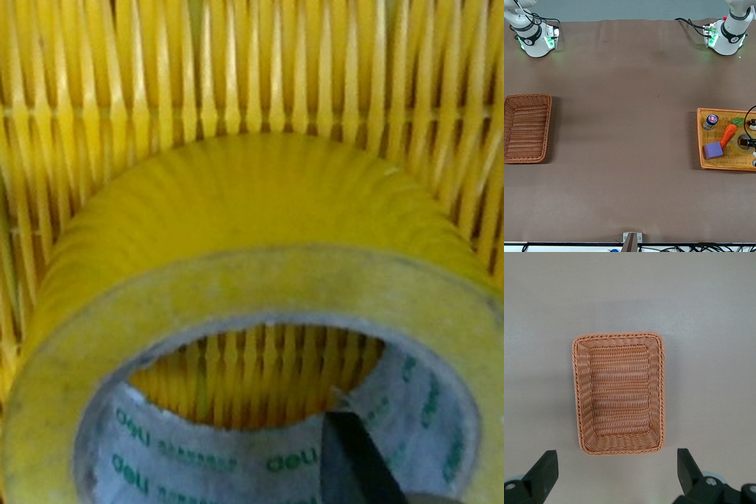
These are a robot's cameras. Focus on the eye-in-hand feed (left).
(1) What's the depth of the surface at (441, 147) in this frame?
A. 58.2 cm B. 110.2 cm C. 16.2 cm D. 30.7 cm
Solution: C.
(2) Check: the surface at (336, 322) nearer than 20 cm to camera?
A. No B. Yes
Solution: B.
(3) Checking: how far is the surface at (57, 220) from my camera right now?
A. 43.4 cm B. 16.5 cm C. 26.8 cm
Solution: B.
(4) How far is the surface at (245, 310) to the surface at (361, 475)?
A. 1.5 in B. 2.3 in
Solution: A.
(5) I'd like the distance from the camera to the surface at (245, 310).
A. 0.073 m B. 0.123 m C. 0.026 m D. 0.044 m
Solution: B.
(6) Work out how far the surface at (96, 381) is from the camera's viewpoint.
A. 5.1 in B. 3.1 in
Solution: A.
